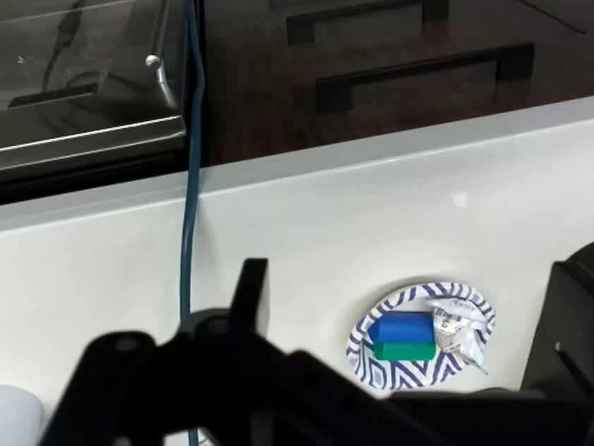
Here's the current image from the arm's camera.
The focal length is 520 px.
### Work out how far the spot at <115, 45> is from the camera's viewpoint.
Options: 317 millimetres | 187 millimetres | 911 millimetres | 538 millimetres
538 millimetres

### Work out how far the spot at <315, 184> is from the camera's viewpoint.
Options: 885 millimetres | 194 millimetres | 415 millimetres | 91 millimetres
415 millimetres

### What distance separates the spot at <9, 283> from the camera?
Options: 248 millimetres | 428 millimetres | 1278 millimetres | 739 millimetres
428 millimetres

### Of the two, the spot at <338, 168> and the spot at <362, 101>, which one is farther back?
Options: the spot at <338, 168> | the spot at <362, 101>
the spot at <362, 101>

